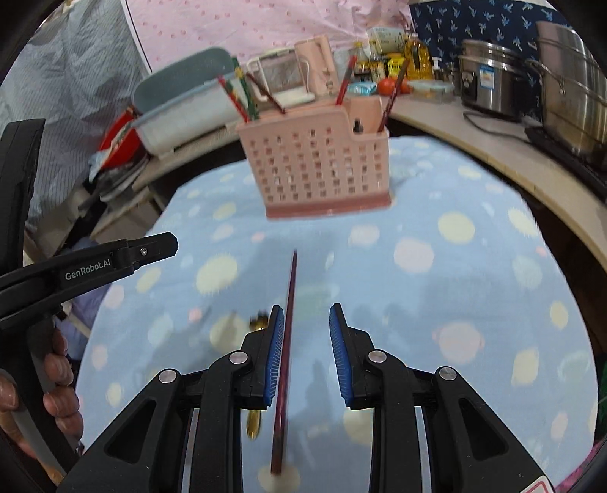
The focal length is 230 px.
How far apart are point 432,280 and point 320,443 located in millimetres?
189

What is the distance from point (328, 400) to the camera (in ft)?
0.540

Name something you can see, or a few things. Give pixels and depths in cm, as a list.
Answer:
- dark red chopstick [289, 303]: 24.1 cm
- pink perforated utensil basket [316, 167]: 28.3 cm

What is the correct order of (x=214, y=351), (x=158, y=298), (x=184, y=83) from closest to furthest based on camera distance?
1. (x=214, y=351)
2. (x=158, y=298)
3. (x=184, y=83)

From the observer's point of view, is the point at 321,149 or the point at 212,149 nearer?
the point at 321,149

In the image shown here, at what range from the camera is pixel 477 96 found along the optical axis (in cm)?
46.3

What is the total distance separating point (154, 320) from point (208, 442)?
0.287 m

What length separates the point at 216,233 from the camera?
361 mm

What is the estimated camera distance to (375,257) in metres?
0.257

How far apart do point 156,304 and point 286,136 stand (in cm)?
28.4

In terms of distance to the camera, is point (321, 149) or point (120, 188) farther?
point (120, 188)

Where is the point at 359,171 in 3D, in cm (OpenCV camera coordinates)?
(6.9, -10.7, 28.3)

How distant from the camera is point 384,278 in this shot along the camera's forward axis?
236 millimetres

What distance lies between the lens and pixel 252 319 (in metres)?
0.237

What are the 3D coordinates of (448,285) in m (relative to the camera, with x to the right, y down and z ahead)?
(0.148, 0.031, 0.209)

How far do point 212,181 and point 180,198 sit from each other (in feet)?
0.306

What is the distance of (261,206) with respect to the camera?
0.385m

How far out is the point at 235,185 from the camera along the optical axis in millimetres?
471
